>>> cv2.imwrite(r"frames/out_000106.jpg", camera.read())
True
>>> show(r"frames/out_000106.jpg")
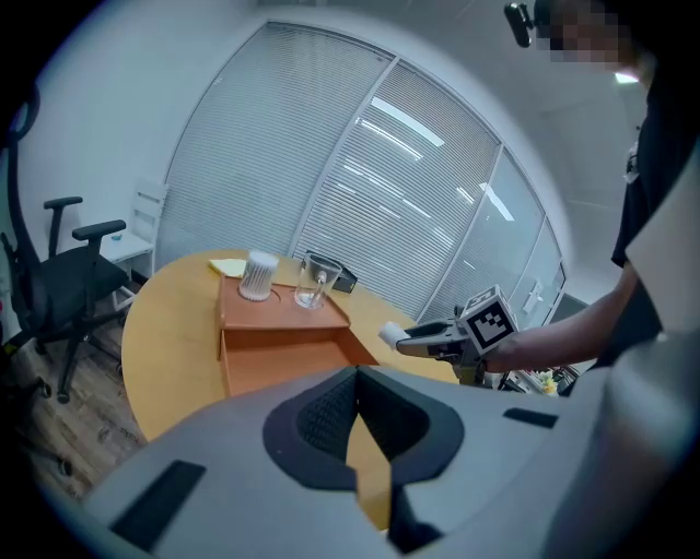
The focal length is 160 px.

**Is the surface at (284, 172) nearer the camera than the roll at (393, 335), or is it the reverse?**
the roll at (393, 335)

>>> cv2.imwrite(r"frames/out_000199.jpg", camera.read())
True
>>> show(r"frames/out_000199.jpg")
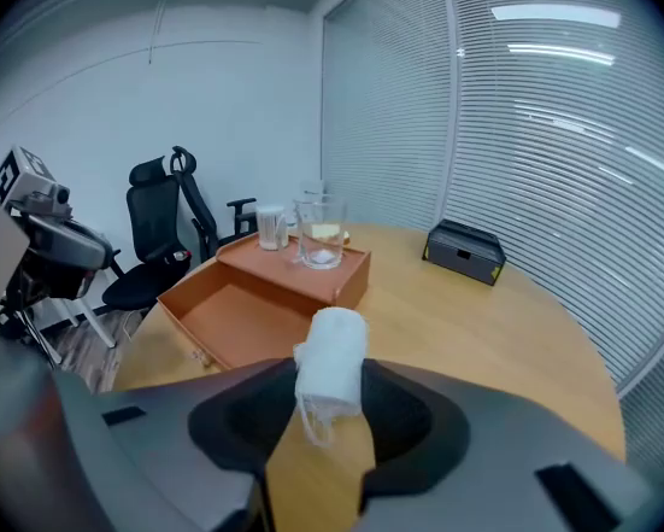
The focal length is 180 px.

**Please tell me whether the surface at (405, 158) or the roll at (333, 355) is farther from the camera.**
the surface at (405, 158)

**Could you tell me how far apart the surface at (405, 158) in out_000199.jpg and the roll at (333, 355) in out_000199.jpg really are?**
100.1 centimeters

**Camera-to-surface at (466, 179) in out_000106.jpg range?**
97.1 centimeters

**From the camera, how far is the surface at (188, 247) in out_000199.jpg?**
128.2 centimeters

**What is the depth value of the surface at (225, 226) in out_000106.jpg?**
85.6 centimeters

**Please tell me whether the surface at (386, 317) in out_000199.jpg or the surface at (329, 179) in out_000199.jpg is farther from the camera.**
the surface at (329, 179) in out_000199.jpg

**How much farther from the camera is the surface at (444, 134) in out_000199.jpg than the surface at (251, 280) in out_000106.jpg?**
36.3 centimeters

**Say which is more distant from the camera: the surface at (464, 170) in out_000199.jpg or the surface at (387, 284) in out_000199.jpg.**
the surface at (464, 170) in out_000199.jpg

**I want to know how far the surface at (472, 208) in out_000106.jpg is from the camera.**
105.0 centimeters

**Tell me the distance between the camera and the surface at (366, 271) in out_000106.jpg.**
109.5 centimeters

